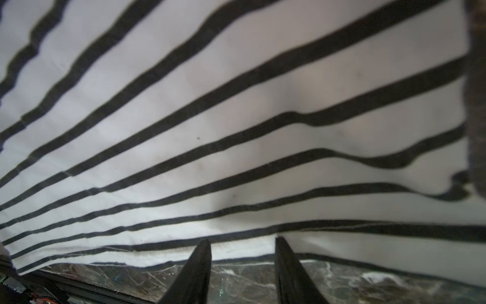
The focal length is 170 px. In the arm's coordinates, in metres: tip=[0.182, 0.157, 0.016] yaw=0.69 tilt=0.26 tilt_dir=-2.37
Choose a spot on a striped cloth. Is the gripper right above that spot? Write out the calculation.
Striped cloth: at (237, 122)
Spot straight below the gripper: (247, 233)
Error right in the image ~ -0.006 m
Error up in the image ~ 0.066 m
Image right, in the arm's axes = (cos(yaw), sin(yaw)) = (cos(0.69), sin(0.69)) = (0.771, 0.637)
Image up, in the arm's axes = (-sin(yaw), cos(yaw)) = (-0.637, 0.771)
Move = error right * image right + error up * image up = -0.006 * (0.771, 0.637) + 0.066 * (-0.637, 0.771) = (-0.047, 0.047) m
Goal = tip + move = (0.182, 0.157) + (-0.047, 0.047) = (0.135, 0.204) m
Length of the move = sqrt((-0.047)**2 + 0.047**2) = 0.066 m
Lined up (within 0.02 m)? 0.066 >= 0.02, so no
